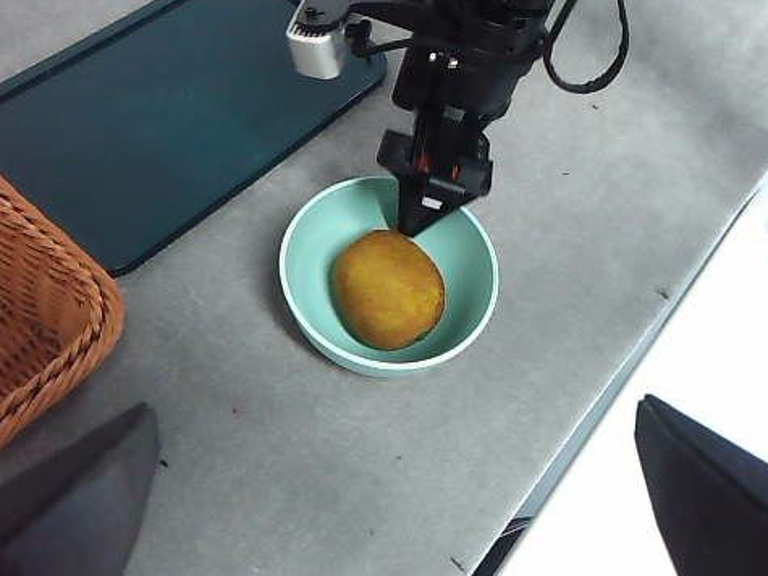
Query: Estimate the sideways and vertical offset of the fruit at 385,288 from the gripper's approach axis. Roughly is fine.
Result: left 0.01 metres and down 0.10 metres
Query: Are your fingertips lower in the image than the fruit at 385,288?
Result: yes
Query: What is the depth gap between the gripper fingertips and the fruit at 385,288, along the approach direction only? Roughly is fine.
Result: 0.27 metres
